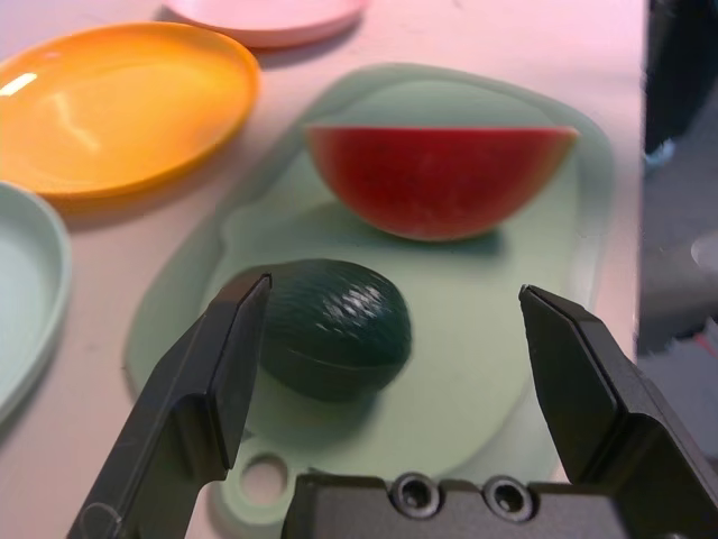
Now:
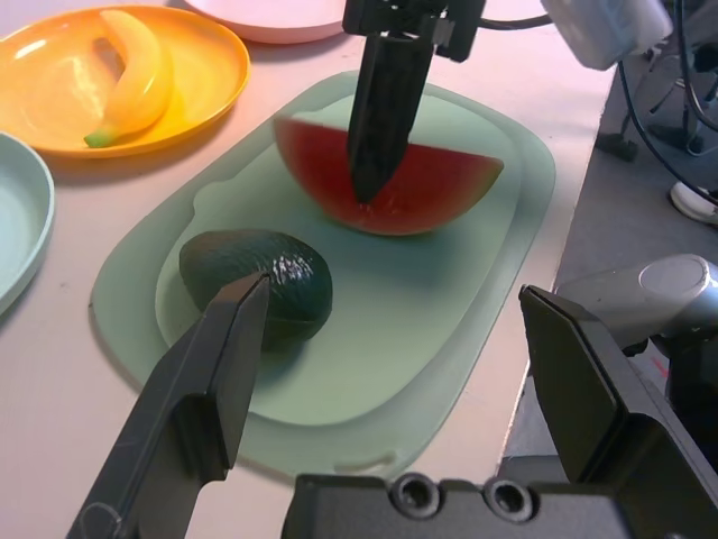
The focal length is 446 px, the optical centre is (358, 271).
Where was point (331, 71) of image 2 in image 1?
[345, 68]
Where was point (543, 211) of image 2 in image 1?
[610, 195]
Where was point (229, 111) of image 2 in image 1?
[243, 126]
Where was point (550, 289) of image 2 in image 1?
[639, 283]
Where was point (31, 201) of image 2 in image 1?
[42, 254]
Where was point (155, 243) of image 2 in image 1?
[186, 285]
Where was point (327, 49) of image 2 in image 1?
[336, 46]
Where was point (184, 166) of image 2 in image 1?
[204, 193]
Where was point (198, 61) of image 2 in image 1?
[199, 76]
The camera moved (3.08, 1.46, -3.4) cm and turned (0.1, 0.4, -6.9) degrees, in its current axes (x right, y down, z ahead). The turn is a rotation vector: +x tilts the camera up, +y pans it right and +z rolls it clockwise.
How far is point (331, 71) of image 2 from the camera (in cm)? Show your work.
Same point in image 1: (345, 68)
Lens distortion: small
With the camera's turn undone = (345, 68) rotated by (-0.1, -0.4, 6.9) degrees = (366, 69)
Parallax in x = 366 - 331 = 35 px
Pixels from centre = 366 - 358 = 8 px
Depth = (focal length * move right - pixels from centre * move ahead) / parallax = (446 * 3.08 - 8 * (-3.4)) / 35 = (1373.68 - (-27.2)) / 35 = 1400.88 / 35 = 40.0 cm
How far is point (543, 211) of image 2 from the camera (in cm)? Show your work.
Same point in image 1: (610, 195)
Lens distortion: small
With the camera's turn undone = (610, 195) rotated by (-0.1, -0.4, 6.9) degrees = (613, 227)
Parallax in x = 613 - 543 = 70 px
Pixels from centre = 613 - 358 = 255 px
Depth = (focal length * move right - pixels from centre * move ahead) / parallax = (446 * 3.08 - 255 * (-3.4)) / 70 = (1373.68 - (-867)) / 70 = 2240.68 / 70 = 32.0 cm
